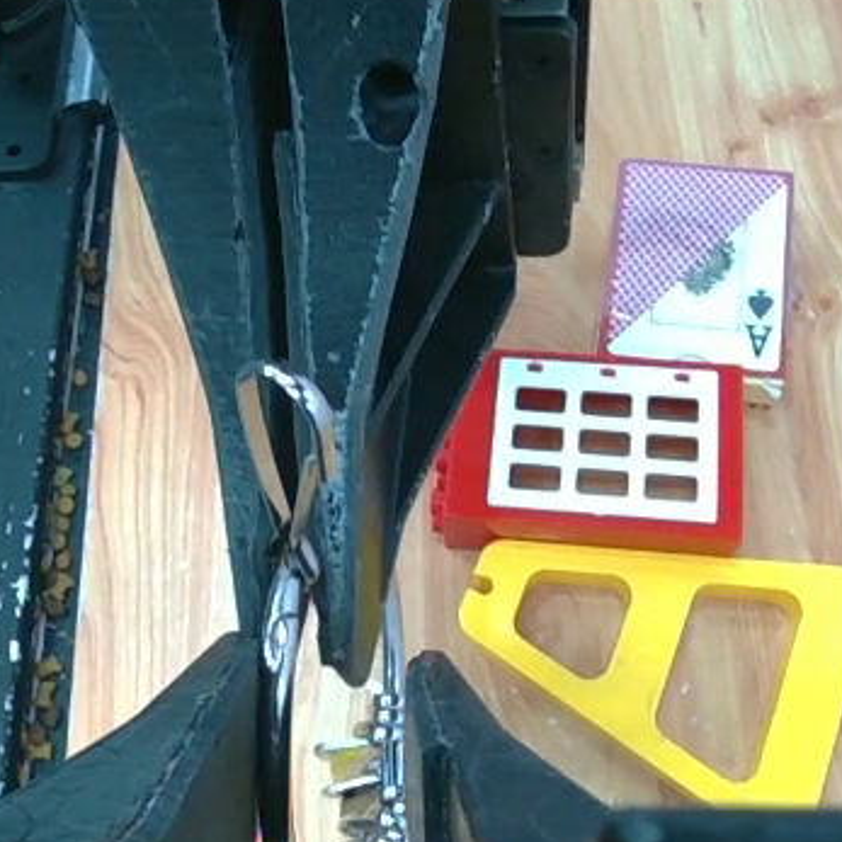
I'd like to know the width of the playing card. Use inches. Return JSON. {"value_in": 2.4}
